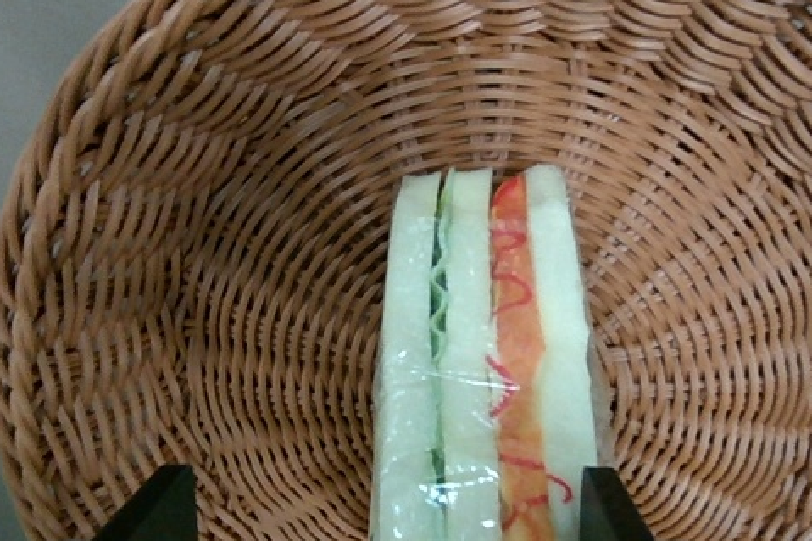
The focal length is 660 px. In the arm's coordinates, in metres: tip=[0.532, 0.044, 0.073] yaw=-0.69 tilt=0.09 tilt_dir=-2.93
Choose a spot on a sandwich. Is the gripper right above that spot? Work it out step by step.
Sandwich: pixel (480, 429)
Spot straight below the gripper: (393, 477)
Error right in the image: about 0.022 m
Error up in the image: about 0.019 m
Image right, in the arm's axes = (cos(yaw), sin(yaw)) = (cos(-0.69), sin(-0.69)) = (0.771, -0.637)
Image up, in the arm's axes = (-sin(yaw), cos(yaw)) = (0.637, 0.771)
Move = error right * image right + error up * image up = 0.022 * (0.771, -0.637) + 0.019 * (0.637, 0.771) = (0.029, 0.001) m
Goal = tip + move = (0.532, 0.044) + (0.029, 0.001) = (0.561, 0.045) m
Length of the move = sqrt(0.029^2 + 0.001^2) = 0.029 m
Lined up (within 0.02 m)? 0.029 >= 0.02, so no
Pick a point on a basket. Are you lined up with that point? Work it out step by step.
Basket: pixel (219, 260)
Spot straight below the gripper: (393, 477)
Error right in the image: about -0.064 m
Error up in the image: about 0.041 m
Image right, in the arm's axes = (cos(yaw), sin(yaw)) = (cos(-0.69), sin(-0.69)) = (0.771, -0.637)
Image up, in the arm's axes = (-sin(yaw), cos(yaw)) = (0.637, 0.771)
Move = error right * image right + error up * image up = -0.064 * (0.771, -0.637) + 0.041 * (0.637, 0.771) = (-0.023, 0.072) m
Goal = tip + move = (0.532, 0.044) + (-0.023, 0.072) = (0.509, 0.116) m
Length of the move = sqrt((-0.023)^2 + 0.072^2) = 0.076 m
Lined up (within 0.02 m)? 0.076 >= 0.02, so no
